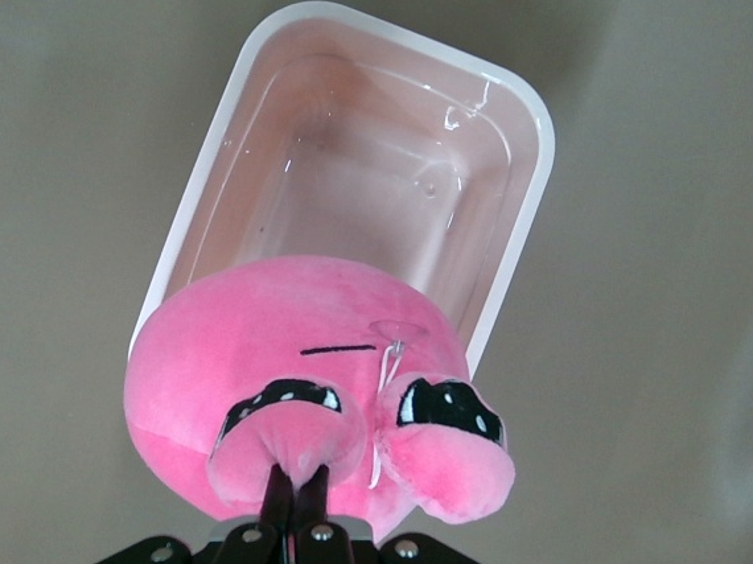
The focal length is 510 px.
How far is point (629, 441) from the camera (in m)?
0.505
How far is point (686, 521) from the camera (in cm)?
50.7
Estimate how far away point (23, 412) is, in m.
0.501
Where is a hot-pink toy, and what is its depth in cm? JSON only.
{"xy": [299, 363], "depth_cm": 19.8}
